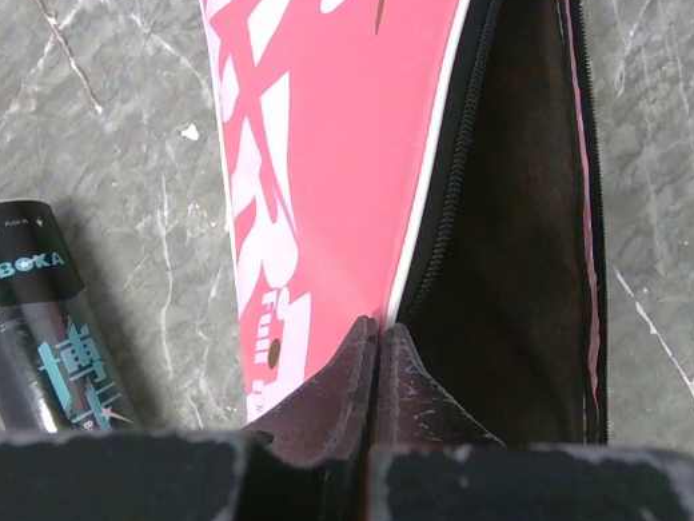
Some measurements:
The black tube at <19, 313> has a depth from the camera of 13.8 inches.
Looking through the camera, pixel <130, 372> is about 15.8 inches away.
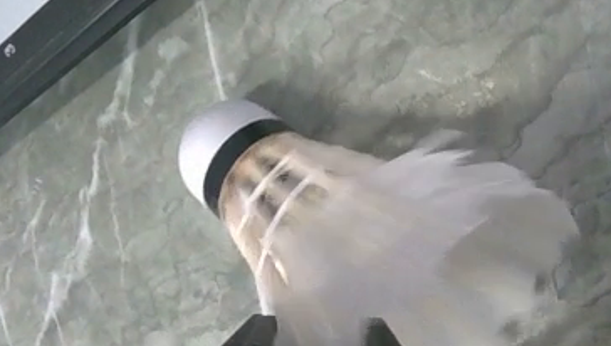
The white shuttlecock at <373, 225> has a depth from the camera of 5.4 inches.
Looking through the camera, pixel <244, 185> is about 5.9 inches away.
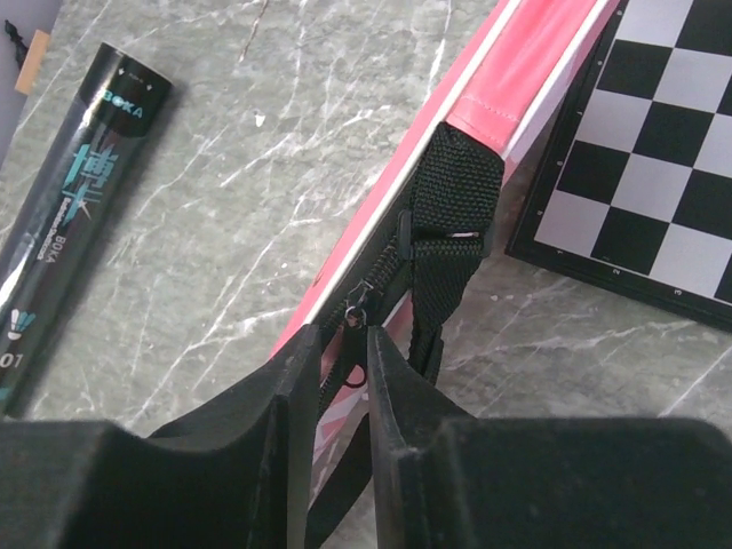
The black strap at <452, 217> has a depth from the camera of 5.5 inches.
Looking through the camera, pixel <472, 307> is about 14.2 inches away.
